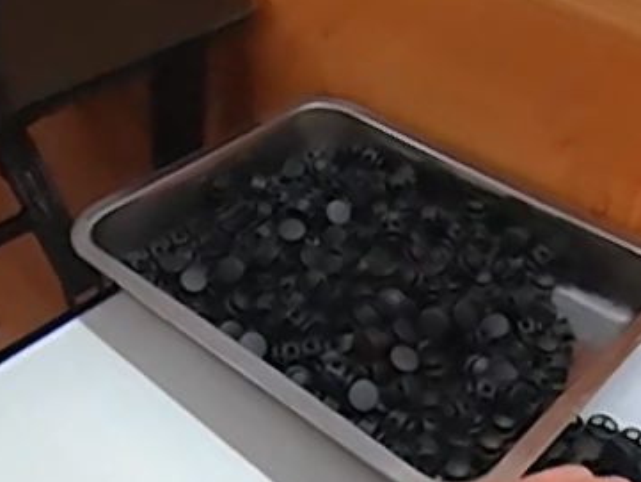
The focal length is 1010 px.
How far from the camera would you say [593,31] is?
61.6 cm

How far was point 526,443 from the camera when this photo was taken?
49.9 centimetres

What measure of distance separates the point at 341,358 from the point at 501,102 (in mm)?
230

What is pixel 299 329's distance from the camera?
0.573m

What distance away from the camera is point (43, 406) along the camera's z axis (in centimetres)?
56.5

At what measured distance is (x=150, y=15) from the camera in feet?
2.485

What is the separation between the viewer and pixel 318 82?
2.504 feet

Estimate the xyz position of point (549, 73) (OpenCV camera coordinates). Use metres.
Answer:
(0.150, -0.109, 0.650)

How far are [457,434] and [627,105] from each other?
0.234m

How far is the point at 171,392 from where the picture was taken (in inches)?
23.45

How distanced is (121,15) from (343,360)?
13.58 inches

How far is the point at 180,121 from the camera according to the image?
2.474ft

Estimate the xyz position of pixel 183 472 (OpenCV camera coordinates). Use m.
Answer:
(-0.071, 0.120, 0.539)

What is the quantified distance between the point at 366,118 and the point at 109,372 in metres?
0.281

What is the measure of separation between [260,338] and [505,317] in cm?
14.5

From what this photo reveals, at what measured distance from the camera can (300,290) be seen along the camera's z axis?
598 millimetres

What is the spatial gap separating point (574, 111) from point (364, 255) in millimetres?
171

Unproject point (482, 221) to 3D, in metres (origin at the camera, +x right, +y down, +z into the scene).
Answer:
(0.108, -0.013, 0.672)
